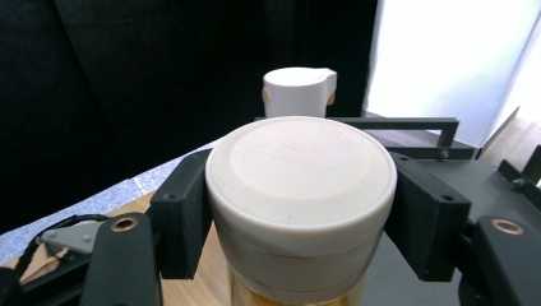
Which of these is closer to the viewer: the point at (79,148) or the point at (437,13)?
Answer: the point at (79,148)
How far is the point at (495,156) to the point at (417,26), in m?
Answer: 0.94 m
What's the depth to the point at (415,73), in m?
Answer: 1.54 m
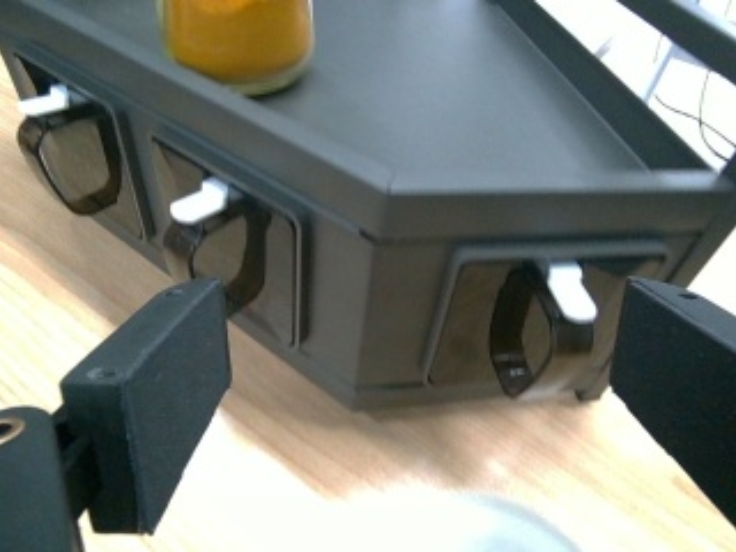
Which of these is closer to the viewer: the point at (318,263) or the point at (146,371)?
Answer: the point at (146,371)
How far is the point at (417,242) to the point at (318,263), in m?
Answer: 0.04 m
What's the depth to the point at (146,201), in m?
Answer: 0.25 m
